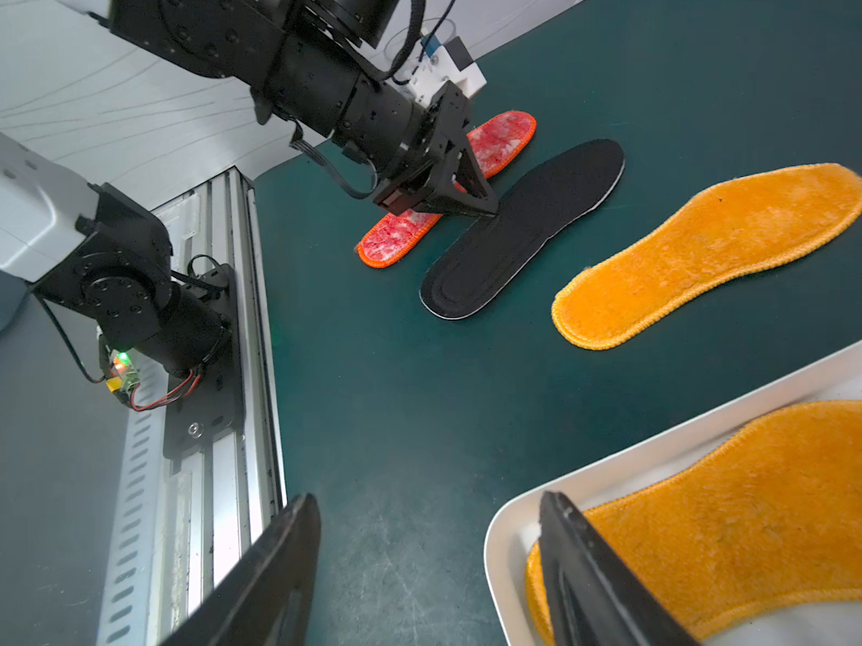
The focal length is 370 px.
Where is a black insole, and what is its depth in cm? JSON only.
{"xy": [569, 184], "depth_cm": 35.6}
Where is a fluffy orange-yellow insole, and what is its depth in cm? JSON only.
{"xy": [758, 220], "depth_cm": 27.9}
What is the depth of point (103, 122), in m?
0.505
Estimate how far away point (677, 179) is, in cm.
33.2
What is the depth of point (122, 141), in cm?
52.7
